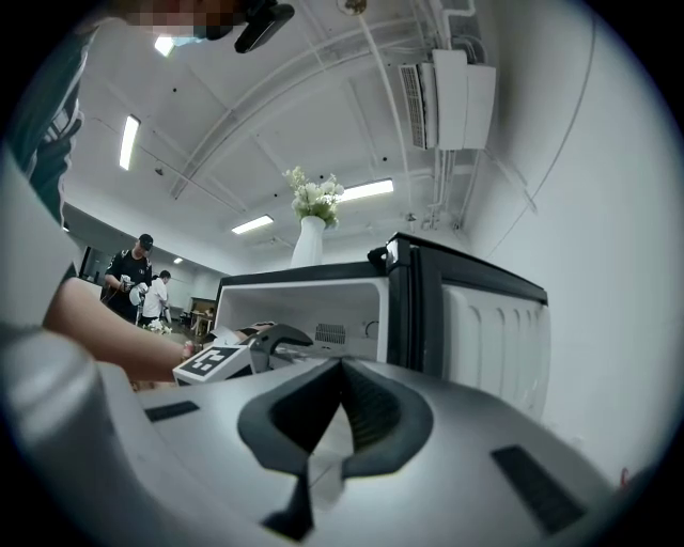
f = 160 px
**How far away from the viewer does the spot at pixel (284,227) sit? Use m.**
Approximately 3.60 metres

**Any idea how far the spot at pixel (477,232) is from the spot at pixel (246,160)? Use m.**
Approximately 4.02 metres

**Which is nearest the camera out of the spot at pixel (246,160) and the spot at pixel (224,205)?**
The spot at pixel (246,160)

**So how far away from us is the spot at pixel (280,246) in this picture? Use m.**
Approximately 4.33 metres

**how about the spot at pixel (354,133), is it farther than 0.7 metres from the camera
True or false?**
True

